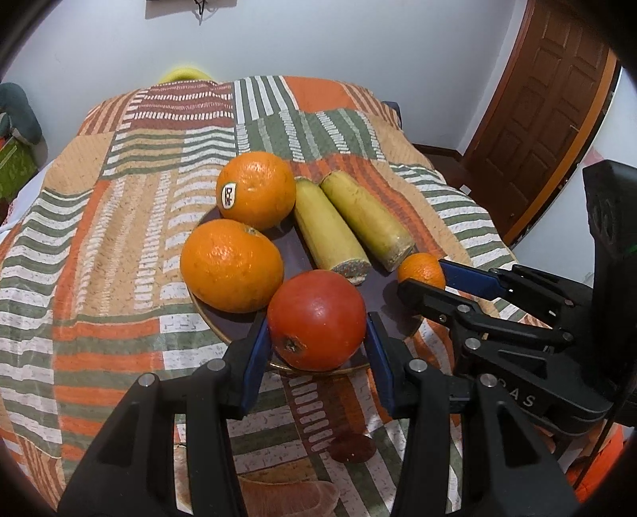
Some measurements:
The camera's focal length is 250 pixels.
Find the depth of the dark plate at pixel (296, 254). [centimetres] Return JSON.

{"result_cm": 19.8}

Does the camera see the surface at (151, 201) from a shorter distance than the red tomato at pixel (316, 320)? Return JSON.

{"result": false}

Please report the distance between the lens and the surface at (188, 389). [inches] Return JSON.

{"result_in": 2.6}

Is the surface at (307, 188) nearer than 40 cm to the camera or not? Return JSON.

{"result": true}

